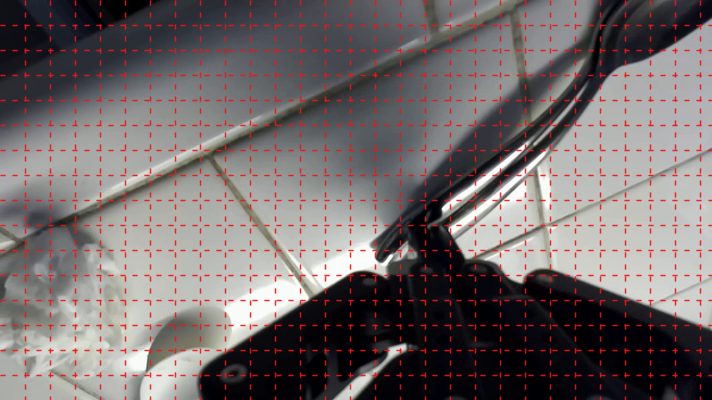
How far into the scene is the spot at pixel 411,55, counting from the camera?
13.4 cm.

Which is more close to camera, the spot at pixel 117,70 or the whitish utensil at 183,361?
The spot at pixel 117,70.

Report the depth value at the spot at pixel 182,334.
18.0 cm.

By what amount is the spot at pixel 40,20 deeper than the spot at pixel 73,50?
8.1 cm.

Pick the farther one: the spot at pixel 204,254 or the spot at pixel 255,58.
The spot at pixel 204,254.

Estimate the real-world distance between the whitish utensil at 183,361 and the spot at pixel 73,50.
13.0 cm.

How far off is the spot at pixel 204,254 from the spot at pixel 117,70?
7.3 cm.

